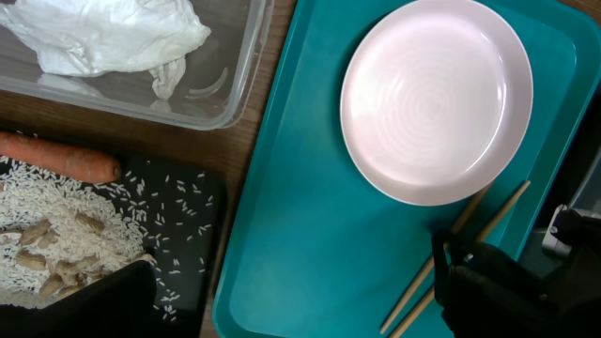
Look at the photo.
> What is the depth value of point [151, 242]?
28.9 centimeters
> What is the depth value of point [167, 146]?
27.6 centimeters
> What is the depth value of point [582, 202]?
29.2 centimeters
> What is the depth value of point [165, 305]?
30.4 centimeters
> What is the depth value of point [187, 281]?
30.1 centimeters
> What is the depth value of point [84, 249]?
27.1 centimeters
